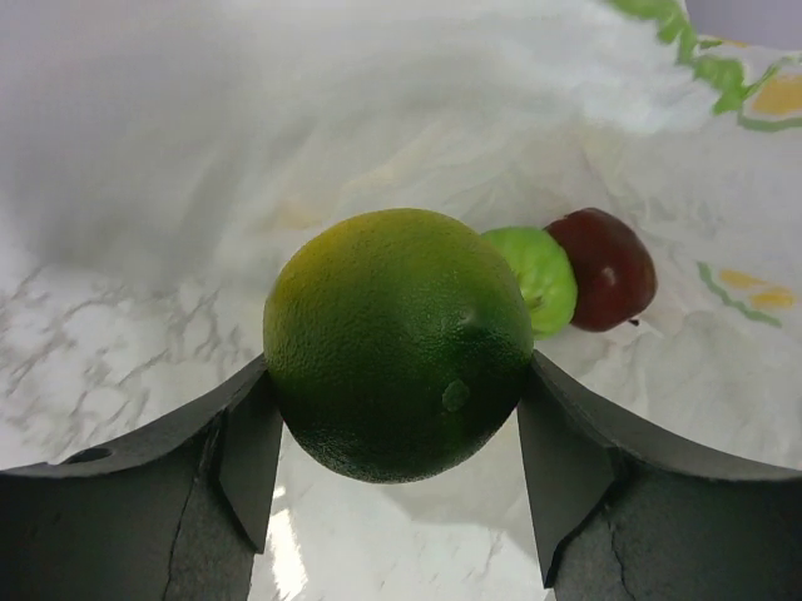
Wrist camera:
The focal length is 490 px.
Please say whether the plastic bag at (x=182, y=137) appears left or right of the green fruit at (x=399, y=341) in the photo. left
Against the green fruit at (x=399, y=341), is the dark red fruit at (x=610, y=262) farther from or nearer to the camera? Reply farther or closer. farther
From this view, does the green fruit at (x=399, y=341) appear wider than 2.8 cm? yes
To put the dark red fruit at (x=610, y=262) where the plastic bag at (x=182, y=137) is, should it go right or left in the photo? left
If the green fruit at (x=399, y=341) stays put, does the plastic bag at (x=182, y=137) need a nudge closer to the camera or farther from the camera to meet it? closer
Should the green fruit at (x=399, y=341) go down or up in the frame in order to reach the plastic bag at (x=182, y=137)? up
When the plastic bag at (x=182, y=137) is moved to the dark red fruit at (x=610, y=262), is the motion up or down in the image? down
